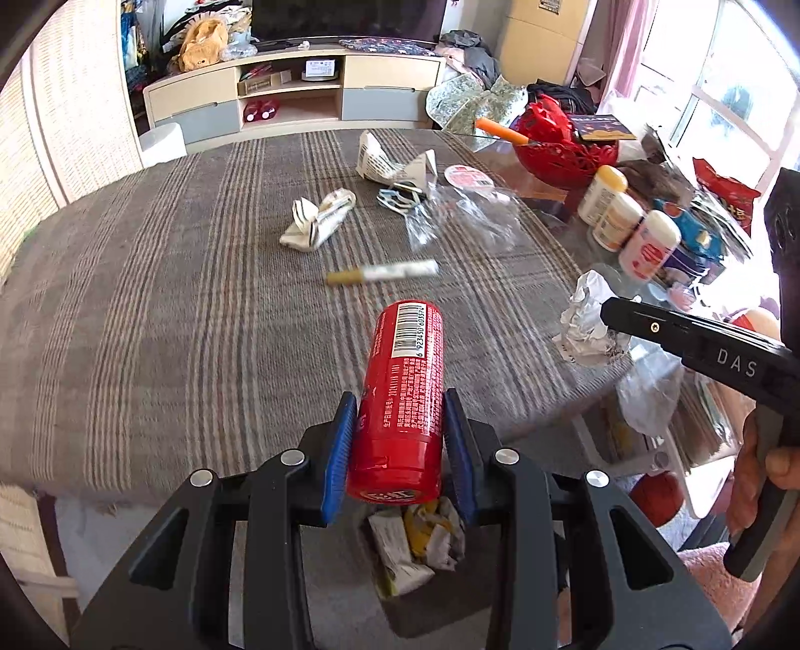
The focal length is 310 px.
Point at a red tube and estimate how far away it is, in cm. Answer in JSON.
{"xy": [395, 454], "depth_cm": 9.1}
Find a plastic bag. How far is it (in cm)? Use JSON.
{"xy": [487, 215], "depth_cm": 33.0}
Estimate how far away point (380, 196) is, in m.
0.33
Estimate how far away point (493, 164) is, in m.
0.47
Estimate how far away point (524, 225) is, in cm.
36.5
